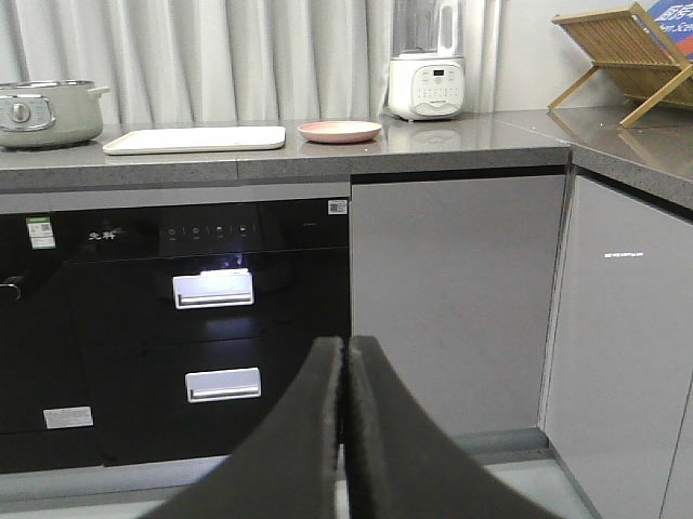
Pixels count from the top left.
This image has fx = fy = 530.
Of the drawers at 218,336 and the white blender at 427,76, the more distant from the viewpoint is the white blender.
The estimated depth of the spot at pixel 330,62 from the camera is 62.9 in.
Relative to the camera, the spot at pixel 34,124 sits at a depth of 46.4 in.
Of the spot at pixel 325,428 and the spot at pixel 78,92, the one farther from the camera is the spot at pixel 78,92.
The distance from the camera to the spot at pixel 494,389 comes out to 50.2 in.
The spot at pixel 382,256 sits 45.8 in from the camera.
Measured from the camera, the spot at pixel 91,171 is 40.8 in away.
The segment joining the drawers at 218,336 and the spot at pixel 34,124 has a length of 24.1 in.
